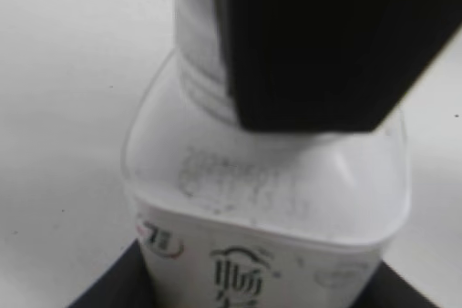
### With depth held fixed, what translation aligns the gripper with the bottle at column 265, row 233? Give it in centimetres. Use a full sentence.
The planar move that aligns the end effector with the bottle at column 265, row 233 is 0.2 centimetres to the right and 3.3 centimetres up.

### At what distance from the camera does the bottle at column 265, row 233 appear? Give it in centimetres. Use a full sentence.
The bottle at column 265, row 233 appears at a camera distance of 7.0 centimetres.

